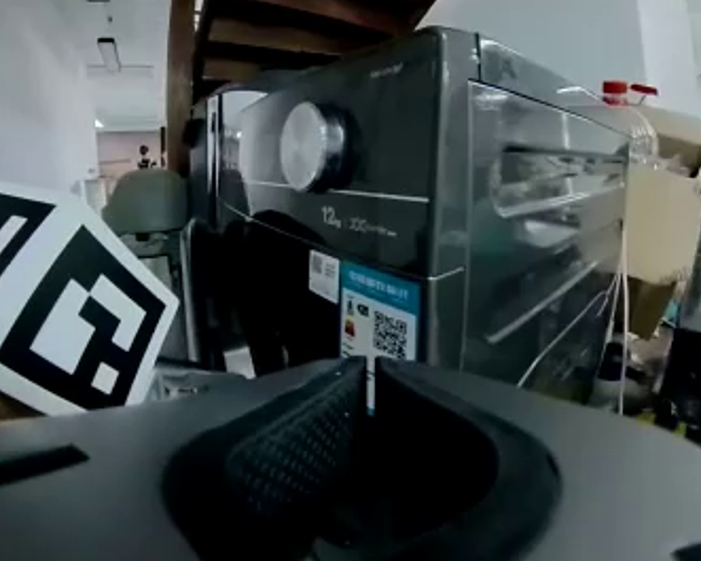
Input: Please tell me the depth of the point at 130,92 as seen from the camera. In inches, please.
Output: about 140.5 inches
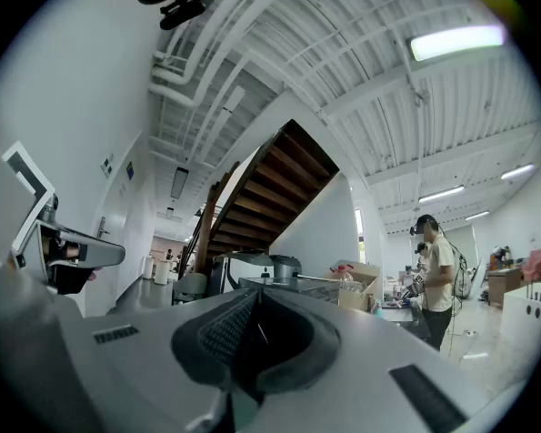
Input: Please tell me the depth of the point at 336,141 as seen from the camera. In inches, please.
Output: about 57.4 inches
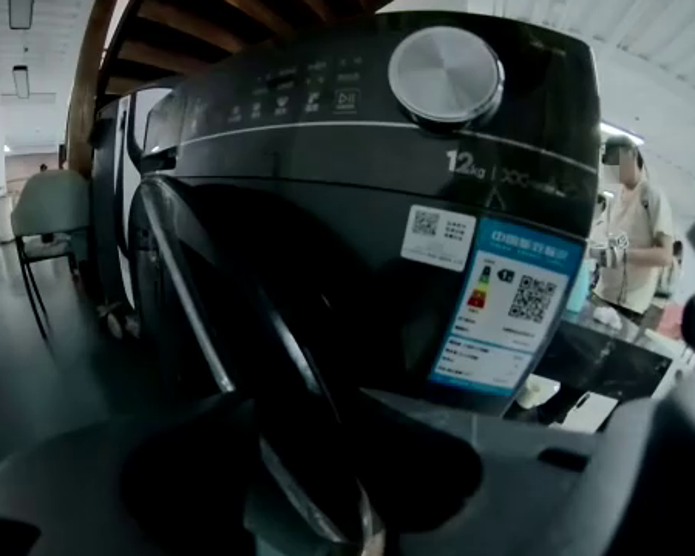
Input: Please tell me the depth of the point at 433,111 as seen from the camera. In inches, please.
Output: about 4.3 inches
